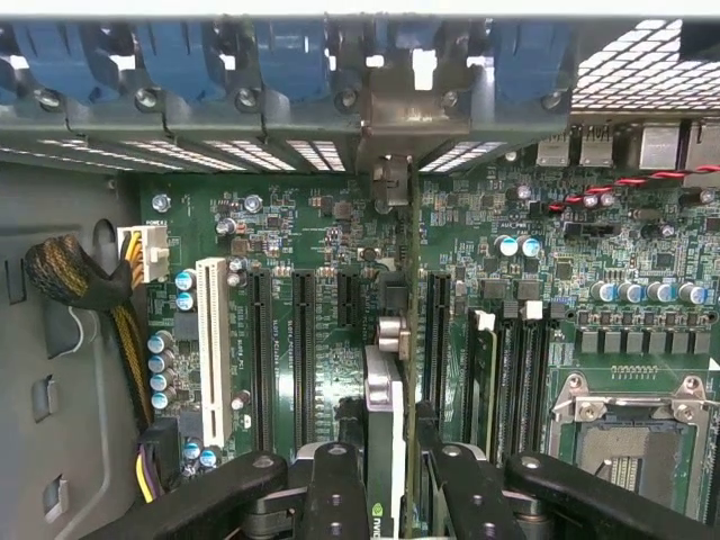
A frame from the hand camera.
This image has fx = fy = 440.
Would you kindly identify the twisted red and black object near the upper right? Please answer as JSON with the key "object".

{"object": "cable"}

Is the spot at pixel <64, 219> at a shallower depth than the spot at pixel <549, 302>? Return a boolean.

True

Next: the gpu located at <384, 410> or the green motherboard located at <326, 371>, which is closer to the camera?

The gpu

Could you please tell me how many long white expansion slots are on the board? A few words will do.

One white slot

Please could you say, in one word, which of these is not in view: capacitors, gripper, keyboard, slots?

Keyboard

What distance separates the processor socket located at <635, 433> from the camera (millimetres)?

212mm

